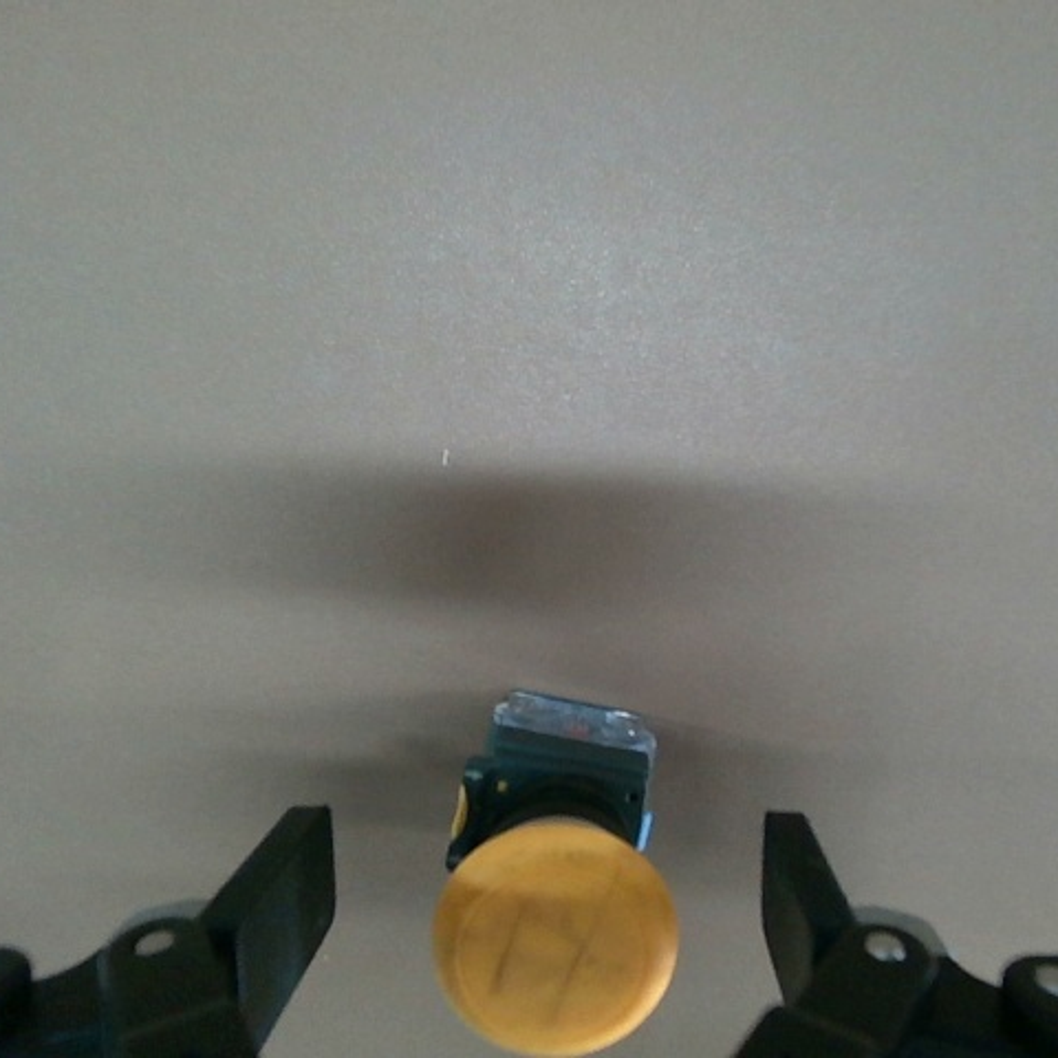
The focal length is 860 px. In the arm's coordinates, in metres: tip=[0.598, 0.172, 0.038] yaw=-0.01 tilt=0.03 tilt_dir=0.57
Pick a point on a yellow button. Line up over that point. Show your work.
Yellow button: at (556, 931)
Spot straight below the gripper: (555, 842)
Error right in the picture: about 0.001 m
Error up in the picture: about 0.002 m
Picture right, in the arm's axes = (cos(yaw), sin(yaw)) = (cos(-0.01), sin(-0.01)) = (1.000, -0.010)
Picture up, in the arm's axes = (-sin(yaw), cos(yaw)) = (0.010, 1.000)
Move = error right * picture right + error up * picture up = 0.001 * (1.000, -0.010) + 0.002 * (0.010, 1.000) = (0.001, 0.002) m
Target = tip + move = (0.598, 0.172) + (0.001, 0.002) = (0.599, 0.174) m
Distance to move = sqrt(0.001^2 + 0.002^2) = 0.002 m
Lined up before moving (within 0.02 m)? 0.002 < 0.02, so yes
